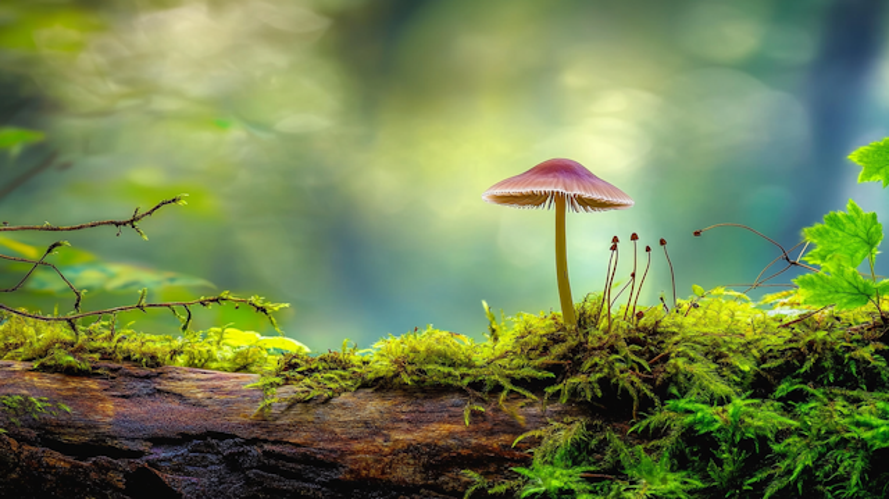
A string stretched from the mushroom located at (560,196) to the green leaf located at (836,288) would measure 4 inches.
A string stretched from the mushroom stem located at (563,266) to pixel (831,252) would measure 3 inches.
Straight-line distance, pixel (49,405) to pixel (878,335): 11 inches.
